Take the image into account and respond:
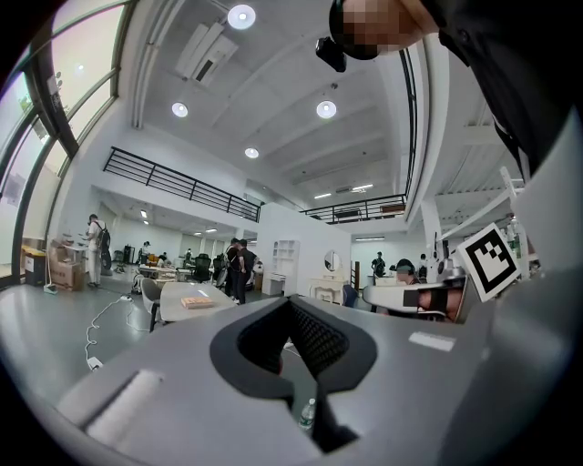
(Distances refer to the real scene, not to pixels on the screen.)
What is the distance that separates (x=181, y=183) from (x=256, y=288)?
172.77 inches

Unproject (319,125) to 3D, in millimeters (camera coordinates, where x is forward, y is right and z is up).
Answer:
(4229, 1156, 3815)

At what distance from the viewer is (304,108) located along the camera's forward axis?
145.49 inches

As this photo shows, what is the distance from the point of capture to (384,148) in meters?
4.537

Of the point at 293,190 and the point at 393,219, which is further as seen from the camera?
the point at 293,190

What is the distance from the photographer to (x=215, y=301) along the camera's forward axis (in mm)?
1130

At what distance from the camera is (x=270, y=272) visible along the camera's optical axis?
178.35 inches

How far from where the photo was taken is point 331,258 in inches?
150.86

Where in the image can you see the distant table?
(187, 298)

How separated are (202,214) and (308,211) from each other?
4383 millimetres

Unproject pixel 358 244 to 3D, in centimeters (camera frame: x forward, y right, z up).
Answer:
(549.0, 304.0, -63.3)

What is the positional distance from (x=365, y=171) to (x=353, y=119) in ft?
9.146

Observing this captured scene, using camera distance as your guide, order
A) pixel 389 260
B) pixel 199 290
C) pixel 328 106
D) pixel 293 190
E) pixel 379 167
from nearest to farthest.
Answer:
pixel 199 290 → pixel 328 106 → pixel 389 260 → pixel 379 167 → pixel 293 190

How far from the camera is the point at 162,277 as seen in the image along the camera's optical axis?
2.649m

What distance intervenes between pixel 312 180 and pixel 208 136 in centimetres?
531.4

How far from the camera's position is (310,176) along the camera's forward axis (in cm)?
687.6

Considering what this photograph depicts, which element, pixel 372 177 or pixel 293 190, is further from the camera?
pixel 293 190

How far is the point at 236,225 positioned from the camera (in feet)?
16.755
